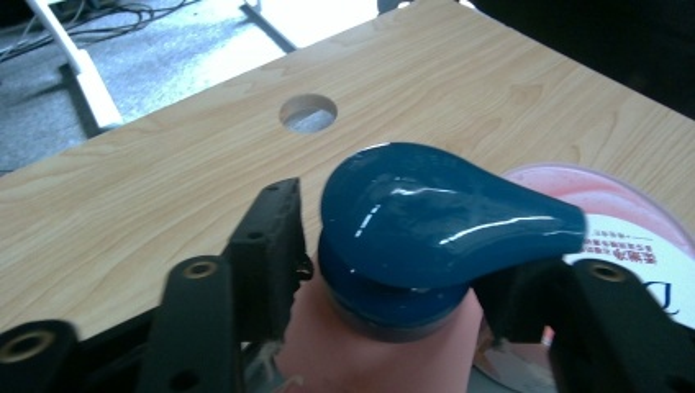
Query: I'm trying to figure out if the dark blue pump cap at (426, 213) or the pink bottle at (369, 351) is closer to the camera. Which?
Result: The nearer one is the dark blue pump cap.
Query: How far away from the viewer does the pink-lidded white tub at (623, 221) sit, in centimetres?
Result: It's about 15.4cm away.
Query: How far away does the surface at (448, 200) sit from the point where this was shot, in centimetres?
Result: I'd estimate 7.7cm.
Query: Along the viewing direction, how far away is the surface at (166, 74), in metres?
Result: The surface at (166, 74) sits about 1.298m away.
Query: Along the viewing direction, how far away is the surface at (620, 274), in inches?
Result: It's roughly 2.7in from the lens.
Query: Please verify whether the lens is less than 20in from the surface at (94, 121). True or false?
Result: False.
